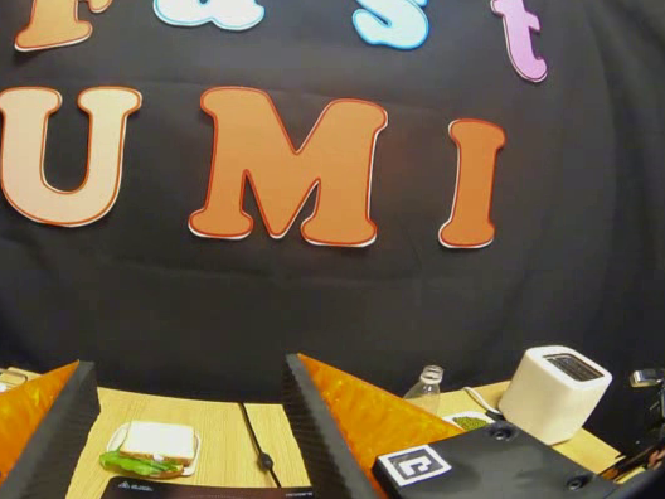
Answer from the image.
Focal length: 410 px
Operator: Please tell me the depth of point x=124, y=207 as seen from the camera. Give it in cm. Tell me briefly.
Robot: The camera sees point x=124, y=207 at a depth of 62.5 cm.
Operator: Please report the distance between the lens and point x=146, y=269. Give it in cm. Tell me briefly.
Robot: The distance between the lens and point x=146, y=269 is 66.2 cm.
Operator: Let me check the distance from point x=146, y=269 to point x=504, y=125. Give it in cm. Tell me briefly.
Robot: The estimated distance from point x=504, y=125 to point x=146, y=269 is 80.3 cm.
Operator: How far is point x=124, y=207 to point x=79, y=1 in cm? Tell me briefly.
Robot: A string stretched from point x=124, y=207 to point x=79, y=1 would measure 48.2 cm.
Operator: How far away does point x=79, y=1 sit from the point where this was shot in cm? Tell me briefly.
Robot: The z-distance from the camera to point x=79, y=1 is 51.4 cm.
